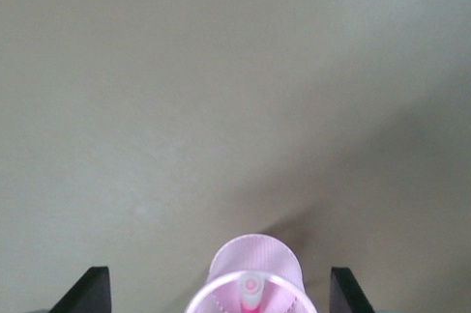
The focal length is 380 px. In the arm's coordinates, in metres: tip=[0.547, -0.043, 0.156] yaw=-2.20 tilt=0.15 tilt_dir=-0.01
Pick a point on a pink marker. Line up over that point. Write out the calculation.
Pink marker: at (251, 281)
Going straight down, the gripper lands at: (250, 226)
Gap right in the image ~ 0.007 m
Gap up in the image ~ -0.023 m
Image right, in the arm's axes = (cos(yaw), sin(yaw)) = (cos(-2.20), sin(-2.20)) = (-0.589, -0.808)
Image up, in the arm's axes = (-sin(yaw), cos(yaw)) = (0.808, -0.589)
Move = gap right * image right + gap up * image up = 0.007 * (-0.589, -0.808) + (-0.023) * (0.808, -0.589) = (-0.023, 0.008) m
Target = tip + move = (0.547, -0.043) + (-0.023, 0.008) = (0.524, -0.035) m
Length of the move = sqrt((-0.023)**2 + 0.008**2) = 0.024 m
Lined up before the move (within 0.02 m)? 0.024 >= 0.02, so no
